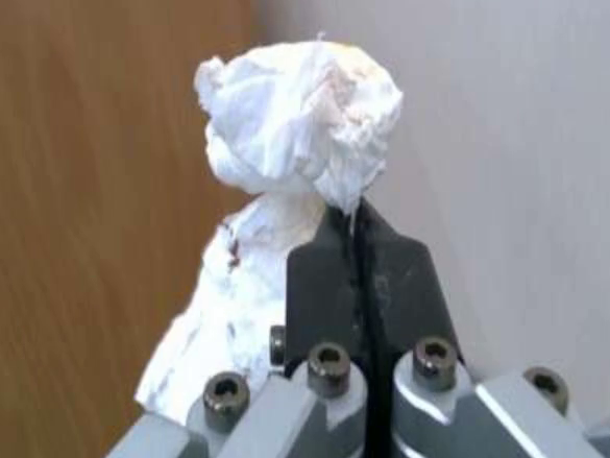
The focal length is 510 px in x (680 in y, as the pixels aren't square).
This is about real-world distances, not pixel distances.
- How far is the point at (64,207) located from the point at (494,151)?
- They're about 0.36 m apart.
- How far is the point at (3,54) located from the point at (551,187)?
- They're about 0.42 m apart.
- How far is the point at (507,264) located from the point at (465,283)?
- They're about 0.05 m apart.
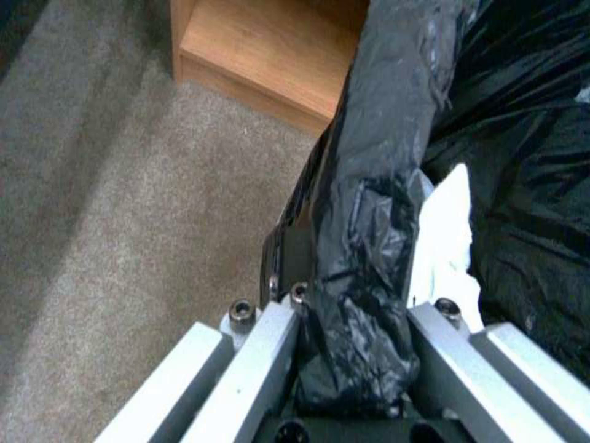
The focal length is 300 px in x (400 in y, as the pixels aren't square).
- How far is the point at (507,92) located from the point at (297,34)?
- They're about 0.47 m apart.
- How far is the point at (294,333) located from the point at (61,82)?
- They're about 0.59 m apart.
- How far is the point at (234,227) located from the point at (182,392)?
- They're about 0.46 m apart.
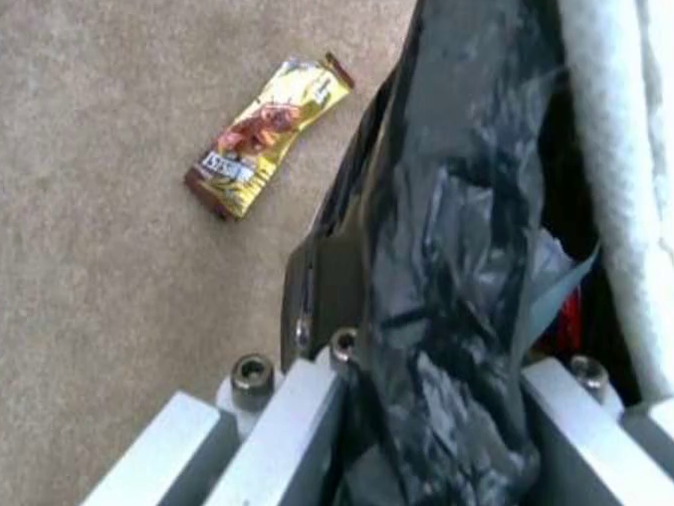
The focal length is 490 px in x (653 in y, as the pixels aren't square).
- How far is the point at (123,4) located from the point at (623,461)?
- They're about 0.61 m apart.
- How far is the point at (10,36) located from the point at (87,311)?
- They're about 0.25 m apart.
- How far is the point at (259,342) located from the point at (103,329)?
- They're about 0.15 m apart.
